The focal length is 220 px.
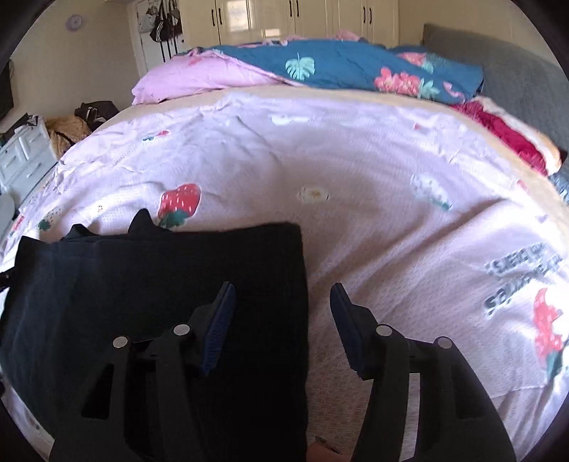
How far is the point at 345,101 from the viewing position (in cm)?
42.4

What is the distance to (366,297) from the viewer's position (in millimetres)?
140

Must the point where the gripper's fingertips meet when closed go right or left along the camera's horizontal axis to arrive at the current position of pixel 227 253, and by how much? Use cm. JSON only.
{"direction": "left", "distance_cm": 4.0}

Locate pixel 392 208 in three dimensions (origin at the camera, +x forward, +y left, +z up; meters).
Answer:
(0.197, -0.109, 0.026)

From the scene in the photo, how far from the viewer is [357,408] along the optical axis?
9.1cm

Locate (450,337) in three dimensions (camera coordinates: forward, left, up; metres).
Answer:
(0.109, -0.120, -0.075)

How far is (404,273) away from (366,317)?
84 mm

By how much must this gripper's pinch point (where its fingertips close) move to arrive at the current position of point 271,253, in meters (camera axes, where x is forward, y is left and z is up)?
(0.014, 0.008, 0.023)

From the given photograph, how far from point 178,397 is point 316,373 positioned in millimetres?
92

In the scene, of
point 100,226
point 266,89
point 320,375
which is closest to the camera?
point 320,375

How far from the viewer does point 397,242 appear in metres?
0.17

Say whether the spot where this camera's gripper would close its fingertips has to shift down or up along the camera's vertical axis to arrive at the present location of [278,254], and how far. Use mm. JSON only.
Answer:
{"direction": "up", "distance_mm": 23}

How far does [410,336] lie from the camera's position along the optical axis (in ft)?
0.38

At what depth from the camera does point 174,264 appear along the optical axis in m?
0.15

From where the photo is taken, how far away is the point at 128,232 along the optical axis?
17.8 centimetres

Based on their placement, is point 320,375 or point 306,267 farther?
point 306,267

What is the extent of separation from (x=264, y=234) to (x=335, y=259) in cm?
5.7

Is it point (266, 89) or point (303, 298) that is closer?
point (303, 298)

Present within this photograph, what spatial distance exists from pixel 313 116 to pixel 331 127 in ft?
0.19

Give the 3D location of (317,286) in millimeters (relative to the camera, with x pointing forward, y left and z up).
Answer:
(148, -24, -37)

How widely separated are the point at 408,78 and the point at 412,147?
59.7 centimetres

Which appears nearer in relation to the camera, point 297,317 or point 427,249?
point 297,317

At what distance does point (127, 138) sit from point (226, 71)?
1.908 ft

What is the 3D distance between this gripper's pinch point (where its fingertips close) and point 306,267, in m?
0.04

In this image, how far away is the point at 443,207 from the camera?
0.20 m

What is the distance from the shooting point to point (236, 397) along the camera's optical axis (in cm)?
8.9

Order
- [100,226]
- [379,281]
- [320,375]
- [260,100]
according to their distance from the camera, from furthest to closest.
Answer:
[260,100], [100,226], [379,281], [320,375]
